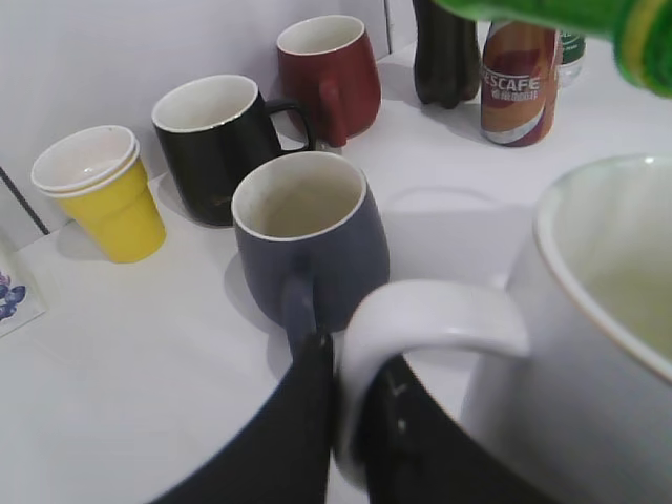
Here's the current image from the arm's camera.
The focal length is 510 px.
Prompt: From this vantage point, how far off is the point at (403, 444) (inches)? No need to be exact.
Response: 3

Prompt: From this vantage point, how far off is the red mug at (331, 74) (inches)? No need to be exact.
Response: 17

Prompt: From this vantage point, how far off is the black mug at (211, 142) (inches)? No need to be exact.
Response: 14

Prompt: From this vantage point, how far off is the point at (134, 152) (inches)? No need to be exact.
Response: 14

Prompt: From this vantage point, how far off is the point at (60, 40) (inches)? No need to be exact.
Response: 15

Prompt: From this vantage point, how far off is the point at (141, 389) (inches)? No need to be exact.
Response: 12

